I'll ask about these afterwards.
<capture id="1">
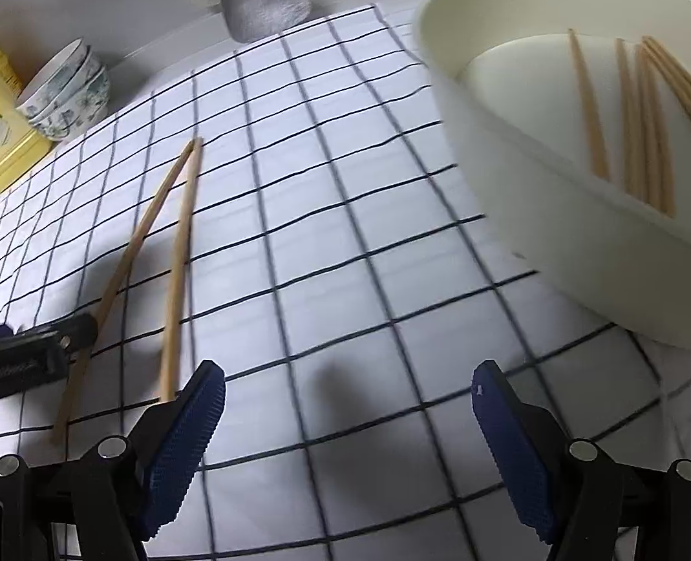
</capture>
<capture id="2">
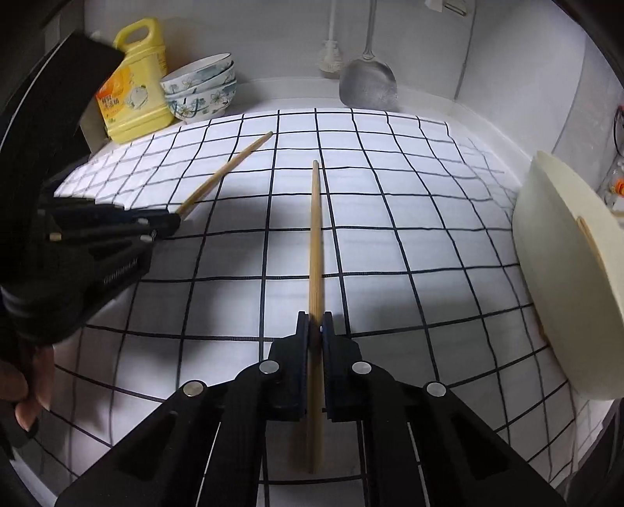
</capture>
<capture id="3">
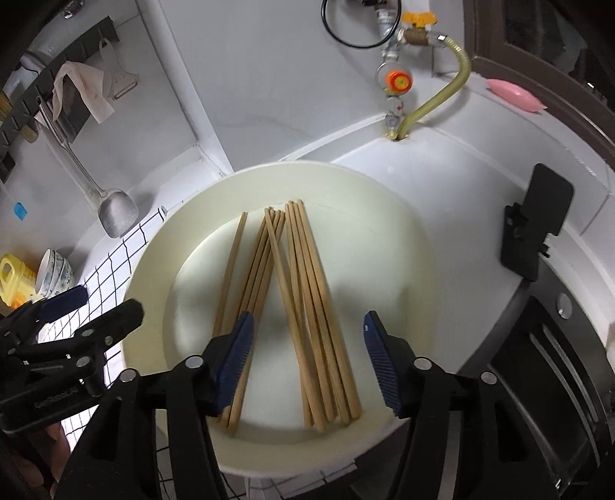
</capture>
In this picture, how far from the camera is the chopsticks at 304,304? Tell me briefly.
That's 0.215 metres.
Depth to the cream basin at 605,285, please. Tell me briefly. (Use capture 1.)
Approximately 0.115 metres.
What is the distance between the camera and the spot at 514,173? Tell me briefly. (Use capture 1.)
Estimated at 0.116 metres.
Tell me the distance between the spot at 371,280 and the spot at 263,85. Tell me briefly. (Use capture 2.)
I'd say 0.396 metres.
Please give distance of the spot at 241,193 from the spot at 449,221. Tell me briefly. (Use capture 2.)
~0.178 metres
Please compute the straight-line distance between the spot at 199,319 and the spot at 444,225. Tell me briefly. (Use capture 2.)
roughly 0.194 metres
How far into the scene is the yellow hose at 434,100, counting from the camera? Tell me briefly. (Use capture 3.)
It's roughly 0.238 metres from the lens.
